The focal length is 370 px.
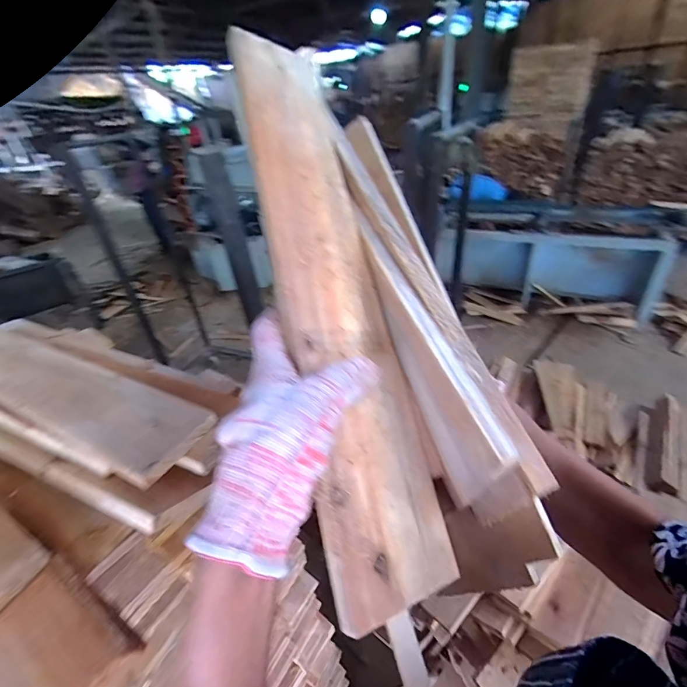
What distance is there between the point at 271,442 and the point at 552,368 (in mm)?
1839

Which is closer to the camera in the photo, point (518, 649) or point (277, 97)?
point (277, 97)

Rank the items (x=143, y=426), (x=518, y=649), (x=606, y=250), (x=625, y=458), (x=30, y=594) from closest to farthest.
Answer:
(x=30, y=594) → (x=143, y=426) → (x=518, y=649) → (x=625, y=458) → (x=606, y=250)

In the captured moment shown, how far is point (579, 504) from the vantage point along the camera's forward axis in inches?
13.56

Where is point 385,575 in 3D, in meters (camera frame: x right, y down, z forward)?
(0.024, 0.132, 0.209)

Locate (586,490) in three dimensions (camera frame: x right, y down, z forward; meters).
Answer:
(0.226, 0.136, 0.341)

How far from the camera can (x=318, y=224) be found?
0.302m

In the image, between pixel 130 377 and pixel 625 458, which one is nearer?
pixel 130 377

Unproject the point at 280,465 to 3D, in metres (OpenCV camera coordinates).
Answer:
(-0.033, 0.063, 0.191)

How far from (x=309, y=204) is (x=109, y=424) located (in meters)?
0.268

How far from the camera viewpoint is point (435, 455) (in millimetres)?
269

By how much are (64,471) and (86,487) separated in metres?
0.037

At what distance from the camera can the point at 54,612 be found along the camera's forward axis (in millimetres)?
253

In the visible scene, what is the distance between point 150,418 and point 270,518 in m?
0.216

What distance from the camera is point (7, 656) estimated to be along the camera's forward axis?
232 millimetres

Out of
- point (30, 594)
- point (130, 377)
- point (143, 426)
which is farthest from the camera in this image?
point (130, 377)

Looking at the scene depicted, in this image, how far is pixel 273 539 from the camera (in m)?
0.194

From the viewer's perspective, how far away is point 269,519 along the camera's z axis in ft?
0.620

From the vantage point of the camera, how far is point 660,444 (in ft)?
4.844

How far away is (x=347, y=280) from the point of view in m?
0.291

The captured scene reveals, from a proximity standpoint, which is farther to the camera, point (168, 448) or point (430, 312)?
point (168, 448)

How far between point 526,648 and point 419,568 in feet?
2.528

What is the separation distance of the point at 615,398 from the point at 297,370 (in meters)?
1.925
